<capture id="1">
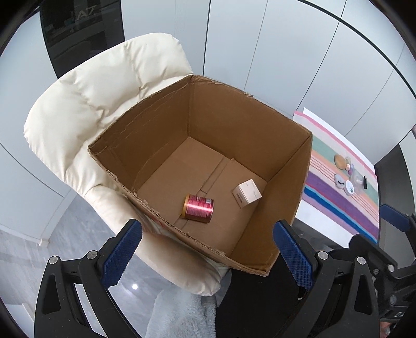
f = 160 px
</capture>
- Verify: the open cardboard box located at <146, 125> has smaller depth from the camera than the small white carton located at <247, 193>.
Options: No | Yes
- Yes
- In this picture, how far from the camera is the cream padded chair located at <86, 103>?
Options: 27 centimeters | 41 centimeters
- 27 centimeters
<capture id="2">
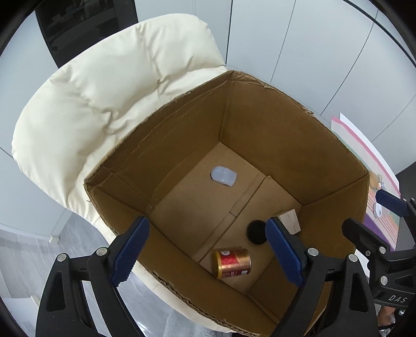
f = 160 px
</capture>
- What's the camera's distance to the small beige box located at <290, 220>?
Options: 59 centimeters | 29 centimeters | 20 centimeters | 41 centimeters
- 29 centimeters
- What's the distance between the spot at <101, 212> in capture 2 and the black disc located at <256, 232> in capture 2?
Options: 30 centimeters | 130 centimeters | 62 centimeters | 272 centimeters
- 30 centimeters
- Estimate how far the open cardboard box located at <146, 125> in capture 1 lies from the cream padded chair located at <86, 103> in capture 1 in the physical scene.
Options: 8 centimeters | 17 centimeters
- 17 centimeters
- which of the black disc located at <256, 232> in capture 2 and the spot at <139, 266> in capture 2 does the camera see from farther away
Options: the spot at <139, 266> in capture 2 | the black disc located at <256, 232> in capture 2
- the black disc located at <256, 232> in capture 2
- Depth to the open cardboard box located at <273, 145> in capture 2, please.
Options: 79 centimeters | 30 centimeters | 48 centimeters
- 30 centimeters
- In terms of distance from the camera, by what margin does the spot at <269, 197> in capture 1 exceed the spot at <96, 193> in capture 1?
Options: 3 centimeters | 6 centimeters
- 6 centimeters
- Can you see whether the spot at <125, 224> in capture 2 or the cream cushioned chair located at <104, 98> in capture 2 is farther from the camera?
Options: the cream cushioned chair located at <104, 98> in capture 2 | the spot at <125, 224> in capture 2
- the cream cushioned chair located at <104, 98> in capture 2
